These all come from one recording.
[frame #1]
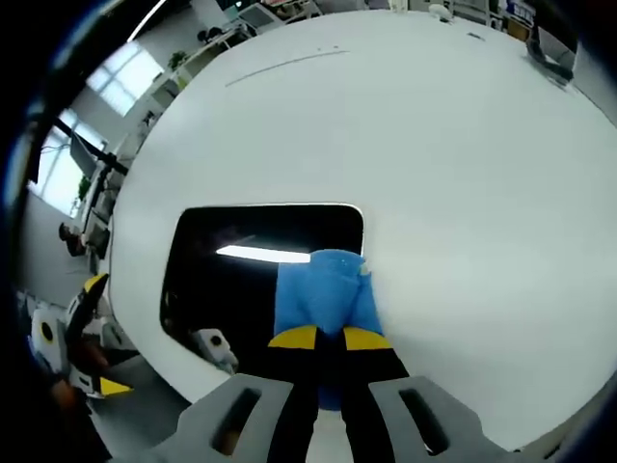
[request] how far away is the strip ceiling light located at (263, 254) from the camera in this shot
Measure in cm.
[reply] Roughly 16.4 cm from the viewpoint.
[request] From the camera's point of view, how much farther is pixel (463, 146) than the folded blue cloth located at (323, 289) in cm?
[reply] It's 3.8 cm deeper.
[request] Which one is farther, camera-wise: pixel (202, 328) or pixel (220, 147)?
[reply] Pixel (220, 147).
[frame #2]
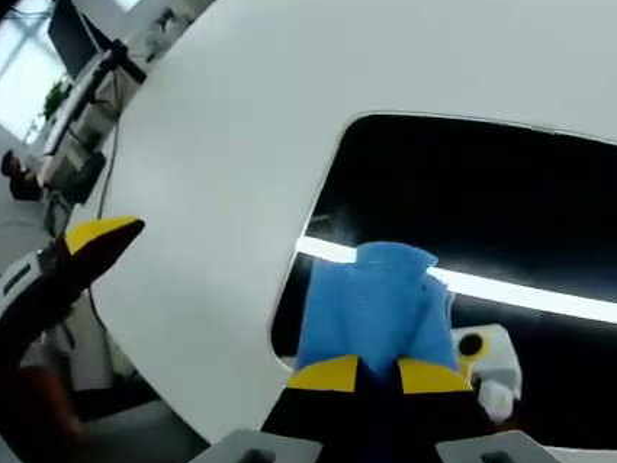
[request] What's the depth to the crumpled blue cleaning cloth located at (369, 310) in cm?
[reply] It's about 10.7 cm away.
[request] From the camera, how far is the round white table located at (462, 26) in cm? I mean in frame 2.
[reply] Approximately 18.7 cm.
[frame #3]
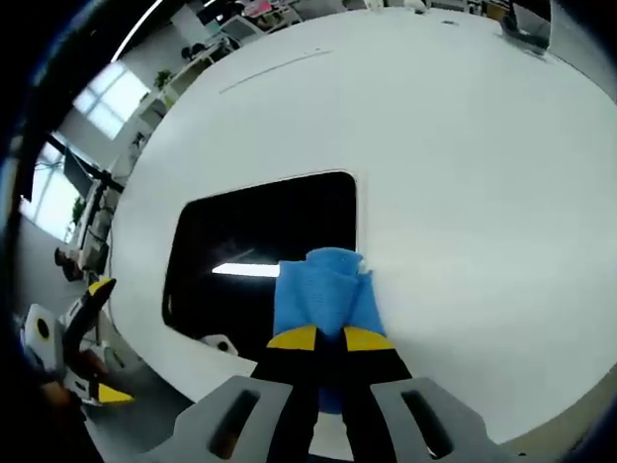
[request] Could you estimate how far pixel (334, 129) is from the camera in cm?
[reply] 20.0 cm or so.
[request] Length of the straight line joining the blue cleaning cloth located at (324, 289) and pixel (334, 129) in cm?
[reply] My estimate is 16.8 cm.
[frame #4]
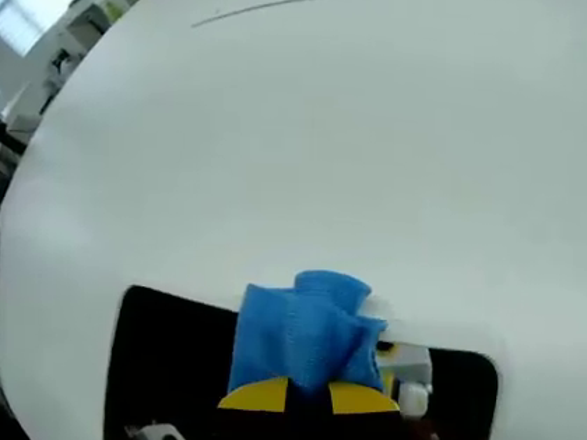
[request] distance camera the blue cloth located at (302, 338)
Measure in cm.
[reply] Roughly 10.4 cm.
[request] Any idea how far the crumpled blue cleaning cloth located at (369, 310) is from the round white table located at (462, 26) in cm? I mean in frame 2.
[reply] Close to 23.6 cm.
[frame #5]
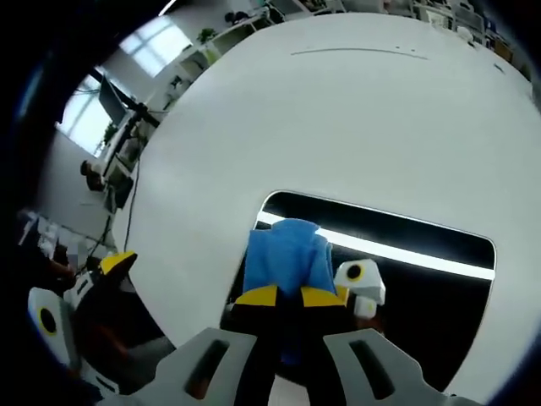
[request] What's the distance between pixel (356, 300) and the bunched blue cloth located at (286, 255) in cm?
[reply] approx 6.1 cm
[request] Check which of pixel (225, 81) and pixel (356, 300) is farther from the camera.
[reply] Pixel (225, 81), I'd say.
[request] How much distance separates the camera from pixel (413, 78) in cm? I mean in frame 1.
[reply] It's about 19.4 cm away.
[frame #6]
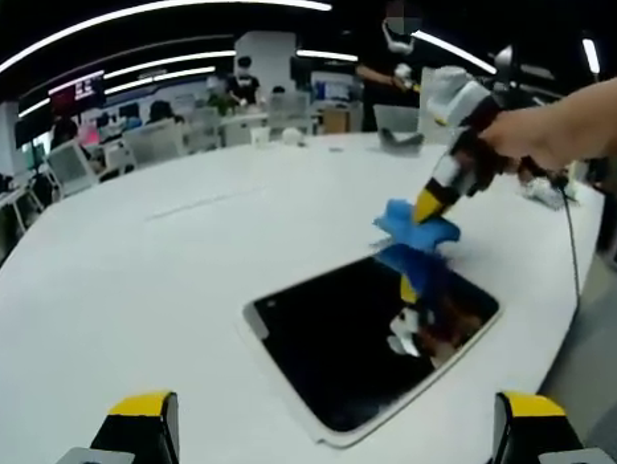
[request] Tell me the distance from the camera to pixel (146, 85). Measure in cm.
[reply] Roughly 452.5 cm.
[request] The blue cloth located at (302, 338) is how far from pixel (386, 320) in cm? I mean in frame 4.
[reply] Close to 4.9 cm.
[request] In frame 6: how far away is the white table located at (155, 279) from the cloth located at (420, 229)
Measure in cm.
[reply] Around 33.3 cm, point to point.
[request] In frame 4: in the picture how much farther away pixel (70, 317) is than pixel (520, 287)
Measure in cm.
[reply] 8.2 cm farther.
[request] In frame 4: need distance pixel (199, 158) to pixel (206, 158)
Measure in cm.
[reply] approx 0.7 cm
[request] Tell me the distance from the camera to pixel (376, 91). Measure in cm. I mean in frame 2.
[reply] 19.9 cm.
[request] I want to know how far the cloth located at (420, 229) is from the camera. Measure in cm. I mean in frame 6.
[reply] It's about 31.7 cm away.
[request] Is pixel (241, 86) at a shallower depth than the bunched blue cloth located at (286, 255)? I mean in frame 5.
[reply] No
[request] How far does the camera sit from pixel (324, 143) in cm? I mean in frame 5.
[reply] That's 17.4 cm.
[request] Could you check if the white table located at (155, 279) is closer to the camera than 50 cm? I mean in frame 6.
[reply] Yes
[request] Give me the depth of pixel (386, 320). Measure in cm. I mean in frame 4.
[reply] Its depth is about 13.0 cm.
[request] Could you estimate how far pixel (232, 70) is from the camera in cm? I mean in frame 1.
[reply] Roughly 39.4 cm from the viewpoint.
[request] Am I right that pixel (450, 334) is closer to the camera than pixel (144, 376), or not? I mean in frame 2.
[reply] Yes
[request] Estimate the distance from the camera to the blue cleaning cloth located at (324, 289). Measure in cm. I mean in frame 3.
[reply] It's 10.8 cm away.
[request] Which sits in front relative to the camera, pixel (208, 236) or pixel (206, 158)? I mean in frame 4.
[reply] Closer: pixel (208, 236)
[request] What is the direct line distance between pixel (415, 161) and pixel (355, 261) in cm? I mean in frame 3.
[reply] Best guess: 10.5 cm.
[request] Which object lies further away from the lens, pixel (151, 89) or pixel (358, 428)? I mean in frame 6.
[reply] Pixel (151, 89) is further away.
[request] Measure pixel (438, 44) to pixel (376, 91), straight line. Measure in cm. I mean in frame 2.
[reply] It comes to 7.0 cm.
